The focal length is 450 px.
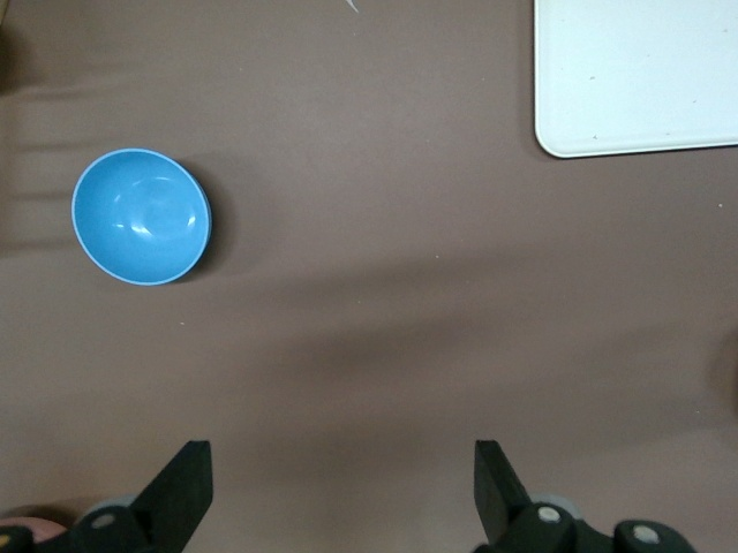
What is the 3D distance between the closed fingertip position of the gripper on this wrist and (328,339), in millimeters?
356

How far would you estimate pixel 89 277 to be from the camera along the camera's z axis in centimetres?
50.0

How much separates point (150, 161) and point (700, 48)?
571mm

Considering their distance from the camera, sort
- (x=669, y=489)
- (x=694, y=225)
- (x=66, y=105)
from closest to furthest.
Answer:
(x=66, y=105), (x=694, y=225), (x=669, y=489)

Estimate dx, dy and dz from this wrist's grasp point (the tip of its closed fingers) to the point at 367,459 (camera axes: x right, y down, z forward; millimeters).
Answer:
(4, 157, 385)

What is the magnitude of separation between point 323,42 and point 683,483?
67.8cm

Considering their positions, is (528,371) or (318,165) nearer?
(318,165)

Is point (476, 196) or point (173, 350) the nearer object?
point (476, 196)

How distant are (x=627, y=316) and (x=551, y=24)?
0.330 metres

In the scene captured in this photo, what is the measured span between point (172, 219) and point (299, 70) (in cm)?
20.7

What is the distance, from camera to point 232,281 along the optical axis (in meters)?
0.503

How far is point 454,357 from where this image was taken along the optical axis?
0.524m

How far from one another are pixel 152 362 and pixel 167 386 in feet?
0.111

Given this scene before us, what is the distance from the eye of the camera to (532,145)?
0.476 metres

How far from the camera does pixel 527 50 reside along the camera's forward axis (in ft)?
1.499

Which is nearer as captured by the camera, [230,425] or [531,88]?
[531,88]

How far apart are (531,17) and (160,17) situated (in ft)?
1.232

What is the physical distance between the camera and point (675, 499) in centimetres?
56.6

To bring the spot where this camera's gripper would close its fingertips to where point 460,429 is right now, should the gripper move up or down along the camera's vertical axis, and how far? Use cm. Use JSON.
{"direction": "down", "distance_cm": 11.7}

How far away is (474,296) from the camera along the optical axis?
50.9 cm

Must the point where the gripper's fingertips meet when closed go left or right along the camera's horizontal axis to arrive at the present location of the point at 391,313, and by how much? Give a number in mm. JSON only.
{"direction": "right", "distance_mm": 32}

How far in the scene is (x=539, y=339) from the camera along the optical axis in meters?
0.521

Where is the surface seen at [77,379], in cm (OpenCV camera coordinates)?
(-35.0, 11.6, 52.5)

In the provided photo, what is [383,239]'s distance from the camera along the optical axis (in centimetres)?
49.5

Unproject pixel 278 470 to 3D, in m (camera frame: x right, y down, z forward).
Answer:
(-0.117, 0.235, 0.552)

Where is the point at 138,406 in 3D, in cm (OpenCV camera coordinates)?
(-28.1, 15.0, 53.3)

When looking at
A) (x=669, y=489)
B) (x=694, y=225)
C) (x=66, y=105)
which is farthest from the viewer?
(x=669, y=489)
